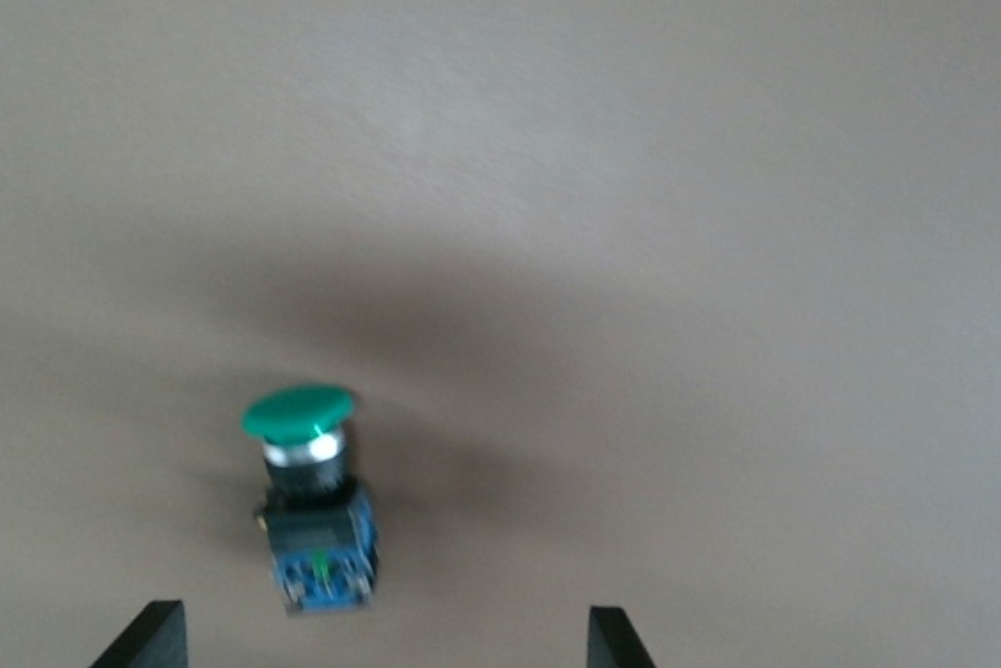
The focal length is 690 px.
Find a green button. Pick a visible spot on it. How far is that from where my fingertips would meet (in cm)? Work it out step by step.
Where the fingertips would meet: at (393, 622), depth ≈ 16.4 cm
Green button: at (289, 415), depth ≈ 23.3 cm
Ahead = object depth - fingertip depth = 23.3 - 16.4 = 6.9 cm
Right of the fingertips ≈ -4.0 cm
Down from the fingertips ≈ -4.5 cm
Straight-line distance = √(ahead² + right² + down²) = √(6.9² + (-4.0)² + (-4.5)²) = 9.2 cm
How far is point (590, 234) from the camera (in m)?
0.246
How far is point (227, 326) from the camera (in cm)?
25.6
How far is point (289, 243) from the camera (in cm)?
24.9
